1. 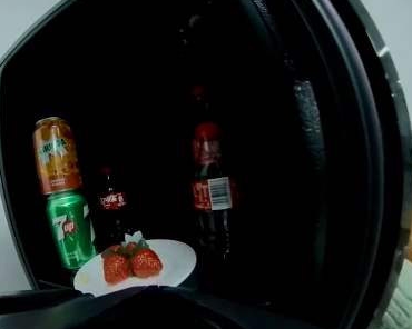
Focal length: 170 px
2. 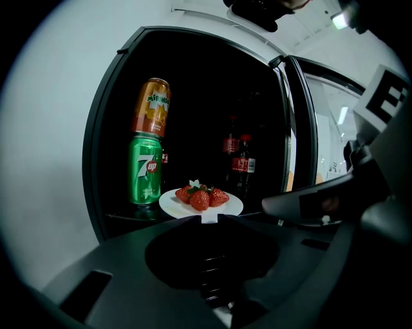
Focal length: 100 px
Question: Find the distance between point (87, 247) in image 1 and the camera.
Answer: Close to 6.8 inches.

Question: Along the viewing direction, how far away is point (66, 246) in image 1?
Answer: Around 6.0 inches.

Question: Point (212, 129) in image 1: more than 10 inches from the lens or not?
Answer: Nope.

